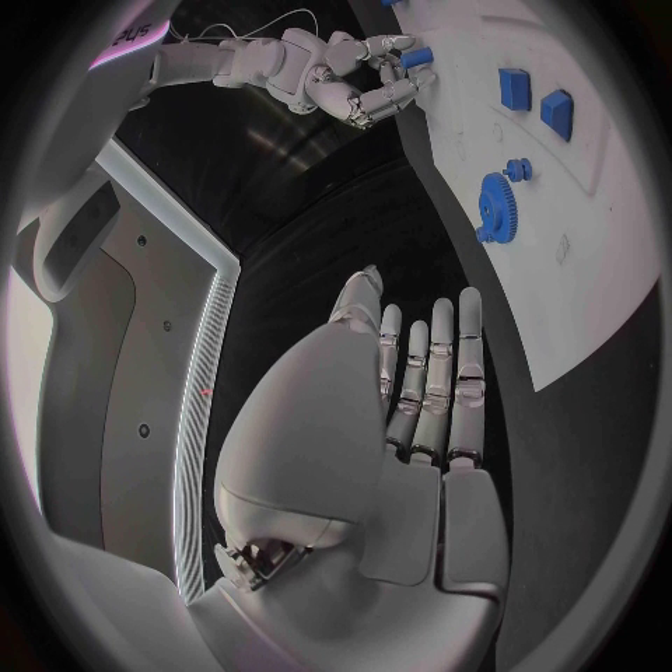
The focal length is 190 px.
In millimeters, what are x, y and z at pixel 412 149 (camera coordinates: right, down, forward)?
(217, -445, 430)

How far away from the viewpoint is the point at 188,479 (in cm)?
90.6

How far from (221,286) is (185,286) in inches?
12.67

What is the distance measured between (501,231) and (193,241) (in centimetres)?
161.8

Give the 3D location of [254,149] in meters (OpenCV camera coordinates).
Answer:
(-0.471, -0.852, 0.809)

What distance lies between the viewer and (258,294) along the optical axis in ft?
3.91

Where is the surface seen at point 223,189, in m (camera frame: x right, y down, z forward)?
(-0.760, -0.789, 0.983)

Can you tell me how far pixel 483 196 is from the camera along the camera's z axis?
0.14 metres

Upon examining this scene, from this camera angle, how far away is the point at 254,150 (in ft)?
2.68

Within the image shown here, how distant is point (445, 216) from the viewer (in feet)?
1.22

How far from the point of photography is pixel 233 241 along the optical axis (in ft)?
4.51

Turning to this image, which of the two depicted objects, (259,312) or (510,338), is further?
(259,312)

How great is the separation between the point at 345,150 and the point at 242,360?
1.16 metres

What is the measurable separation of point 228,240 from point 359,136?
1179mm

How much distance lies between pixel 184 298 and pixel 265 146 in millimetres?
940

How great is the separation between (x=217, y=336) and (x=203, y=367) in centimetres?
22.2

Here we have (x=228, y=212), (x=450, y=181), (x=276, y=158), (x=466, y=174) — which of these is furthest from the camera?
(x=228, y=212)

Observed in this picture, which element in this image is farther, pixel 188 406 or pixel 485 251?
pixel 188 406

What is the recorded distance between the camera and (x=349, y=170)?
3.114 feet

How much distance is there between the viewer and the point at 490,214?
142 mm

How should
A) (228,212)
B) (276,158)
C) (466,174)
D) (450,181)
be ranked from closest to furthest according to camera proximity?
(466,174) < (450,181) < (276,158) < (228,212)

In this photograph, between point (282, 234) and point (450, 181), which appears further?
point (282, 234)

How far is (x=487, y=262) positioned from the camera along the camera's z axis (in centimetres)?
23.0
